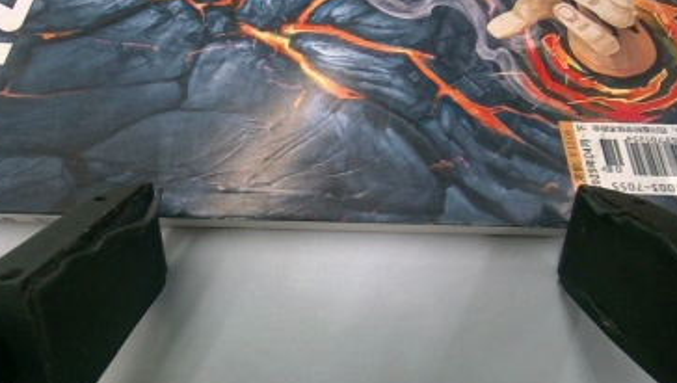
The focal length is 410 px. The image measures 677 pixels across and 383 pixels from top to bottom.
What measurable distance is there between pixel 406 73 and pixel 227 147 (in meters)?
0.046

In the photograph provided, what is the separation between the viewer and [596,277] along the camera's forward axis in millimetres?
76

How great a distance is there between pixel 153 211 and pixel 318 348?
0.047m

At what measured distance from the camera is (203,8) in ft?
0.345

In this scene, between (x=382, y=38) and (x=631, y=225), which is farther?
(x=382, y=38)

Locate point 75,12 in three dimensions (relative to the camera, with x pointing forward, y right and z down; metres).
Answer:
(0.105, -0.068, -0.046)

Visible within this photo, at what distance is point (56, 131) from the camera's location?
9.2 centimetres

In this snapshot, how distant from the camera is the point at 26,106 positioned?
9.4 cm

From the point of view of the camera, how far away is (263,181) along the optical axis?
89 millimetres

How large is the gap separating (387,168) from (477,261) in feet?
0.108

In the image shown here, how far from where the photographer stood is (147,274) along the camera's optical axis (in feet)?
0.256

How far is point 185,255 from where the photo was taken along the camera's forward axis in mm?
88

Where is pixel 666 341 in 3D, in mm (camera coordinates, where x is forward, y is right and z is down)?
(63, 52, 24)

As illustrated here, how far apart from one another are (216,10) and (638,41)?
4.21 inches

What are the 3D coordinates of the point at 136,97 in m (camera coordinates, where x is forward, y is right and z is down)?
(0.095, -0.048, -0.022)

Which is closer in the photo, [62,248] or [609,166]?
[62,248]

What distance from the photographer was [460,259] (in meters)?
0.098

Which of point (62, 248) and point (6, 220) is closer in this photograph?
point (62, 248)

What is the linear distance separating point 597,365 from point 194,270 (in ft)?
0.303

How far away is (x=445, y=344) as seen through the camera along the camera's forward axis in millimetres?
93

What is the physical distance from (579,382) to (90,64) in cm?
13.6
